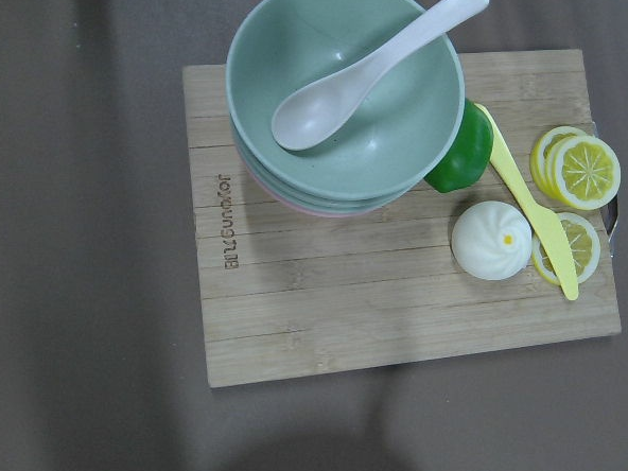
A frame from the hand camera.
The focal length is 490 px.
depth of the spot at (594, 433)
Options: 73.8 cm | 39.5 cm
39.5 cm
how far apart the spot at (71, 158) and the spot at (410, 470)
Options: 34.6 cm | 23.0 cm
34.6 cm
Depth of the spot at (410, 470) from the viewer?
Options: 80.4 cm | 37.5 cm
37.5 cm
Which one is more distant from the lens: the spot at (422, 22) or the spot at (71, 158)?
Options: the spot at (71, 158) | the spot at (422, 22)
the spot at (71, 158)
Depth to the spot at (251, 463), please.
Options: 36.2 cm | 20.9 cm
36.2 cm
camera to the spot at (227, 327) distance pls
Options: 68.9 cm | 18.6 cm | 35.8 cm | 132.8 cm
35.8 cm
